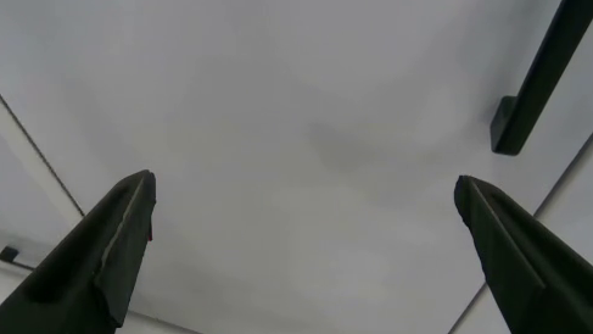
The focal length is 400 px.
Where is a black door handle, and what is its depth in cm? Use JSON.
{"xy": [549, 61], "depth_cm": 15.8}
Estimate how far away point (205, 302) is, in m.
0.51
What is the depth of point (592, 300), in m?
0.08
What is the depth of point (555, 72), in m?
0.16
